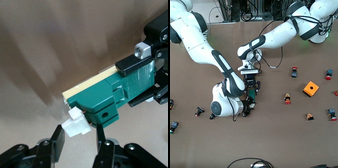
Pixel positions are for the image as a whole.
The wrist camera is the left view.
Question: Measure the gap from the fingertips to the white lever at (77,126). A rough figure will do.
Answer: 1 inch

